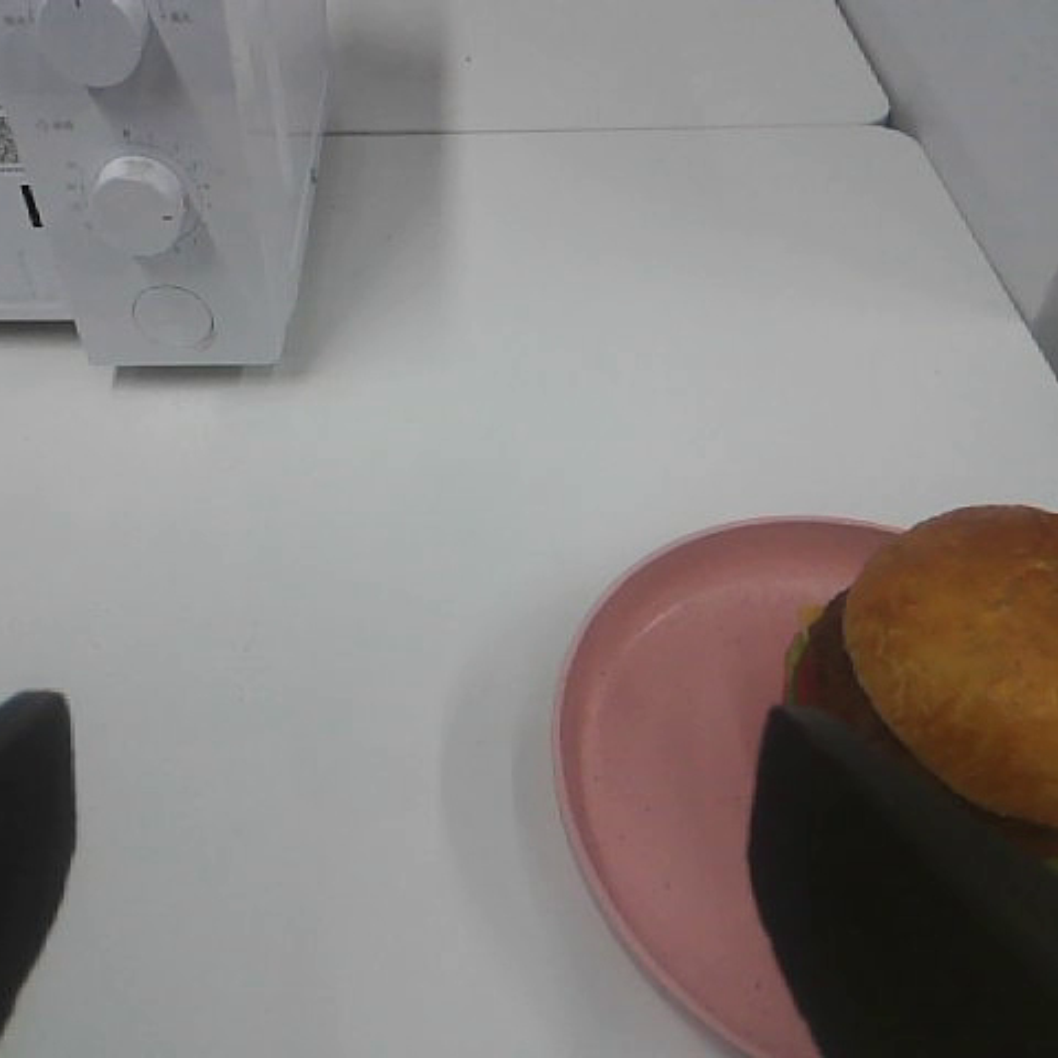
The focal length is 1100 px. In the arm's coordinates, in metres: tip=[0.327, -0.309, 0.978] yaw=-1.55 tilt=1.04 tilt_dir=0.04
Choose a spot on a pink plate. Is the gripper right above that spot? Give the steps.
Pink plate: pixel (688, 748)
Going straight down, the gripper lands: below the picture
Gap right in the picture ≈ 0.083 m
Gap up in the picture ≈ 0.119 m
Picture right, in the arm's axes = (cos(yaw), sin(yaw)) = (cos(-1.55), sin(-1.55)) = (0.021, -1.000)
Picture up, in the arm's axes = (-sin(yaw), cos(yaw)) = (1.000, 0.021)
Move = gap right × picture right + gap up × picture up = 0.083 × (0.021, -1.000) + 0.119 × (1.000, 0.021) = (0.121, -0.081) m
Goal = tip + move = (0.327, -0.309) + (0.121, -0.081) = (0.448, -0.390) m
Length of the move = √(0.121² + (-0.081)²) = 0.146 m
Lined up (within 0.02 m)? 0.146 ≥ 0.02, so no
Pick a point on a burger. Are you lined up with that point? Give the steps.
Burger: pixel (986, 684)
Going straight down, the gripper lands: below the picture
Gap right in the picture ≈ 0.138 m
Gap up in the picture ≈ 0.094 m
Picture right, in the arm's axes = (cos(yaw), sin(yaw)) = (cos(-1.55), sin(-1.55)) = (0.021, -1.000)
Picture up, in the arm's axes = (-sin(yaw), cos(yaw)) = (1.000, 0.021)
Move = gap right × picture right + gap up × picture up = 0.138 × (0.021, -1.000) + 0.094 × (1.000, 0.021) = (0.097, -0.136) m
Goal = tip + move = (0.327, -0.309) + (0.097, -0.136) = (0.424, -0.445) m
Length of the move = √(0.097² + (-0.136)²) = 0.167 m
Lined up (within 0.02 m)? 0.167 ≥ 0.02, so no
